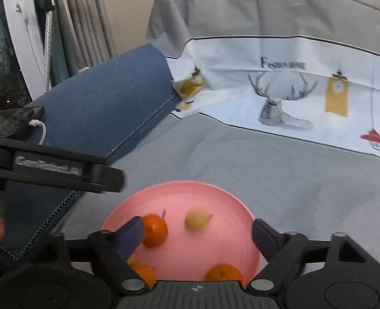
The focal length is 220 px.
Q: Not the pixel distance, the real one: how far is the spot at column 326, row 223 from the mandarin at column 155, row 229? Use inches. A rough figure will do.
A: Approx. 9 inches.
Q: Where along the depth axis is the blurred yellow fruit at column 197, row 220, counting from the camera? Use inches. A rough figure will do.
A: Approx. 11 inches.
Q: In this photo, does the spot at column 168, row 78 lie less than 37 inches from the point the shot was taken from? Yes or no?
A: Yes.
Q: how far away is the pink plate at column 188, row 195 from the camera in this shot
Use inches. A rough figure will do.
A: Approx. 12 inches.
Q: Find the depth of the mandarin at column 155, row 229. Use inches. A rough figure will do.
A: Approx. 10 inches.
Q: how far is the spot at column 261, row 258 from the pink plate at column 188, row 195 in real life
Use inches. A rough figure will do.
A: Approx. 5 inches.
